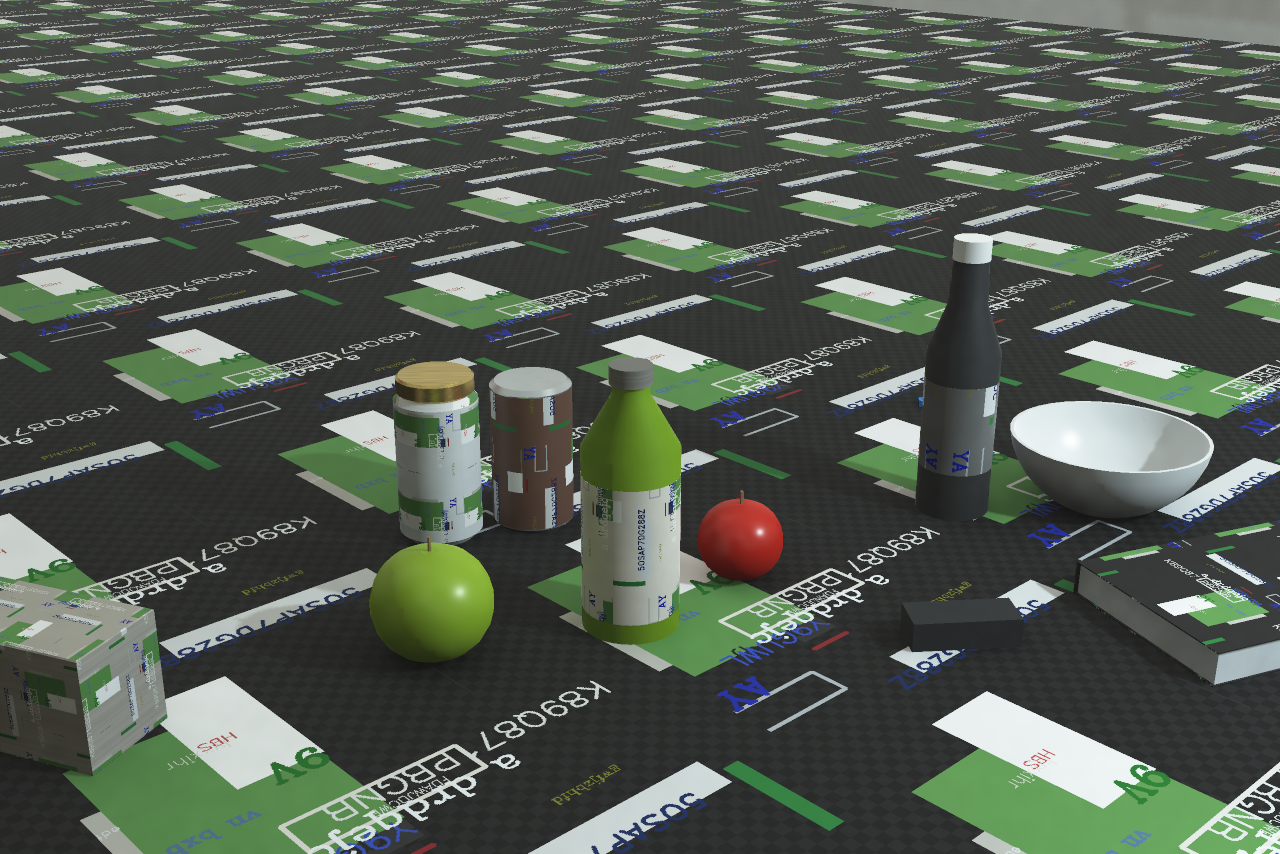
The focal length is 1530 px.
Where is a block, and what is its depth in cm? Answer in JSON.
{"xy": [961, 624], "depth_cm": 105.1}
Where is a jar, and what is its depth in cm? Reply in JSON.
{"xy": [438, 452], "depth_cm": 117.4}
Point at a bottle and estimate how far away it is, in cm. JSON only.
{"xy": [630, 513], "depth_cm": 102.7}
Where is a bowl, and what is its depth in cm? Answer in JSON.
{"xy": [1109, 449], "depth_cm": 134.3}
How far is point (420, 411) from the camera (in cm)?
116.2
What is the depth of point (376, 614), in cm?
101.5
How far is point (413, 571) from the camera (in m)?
1.01
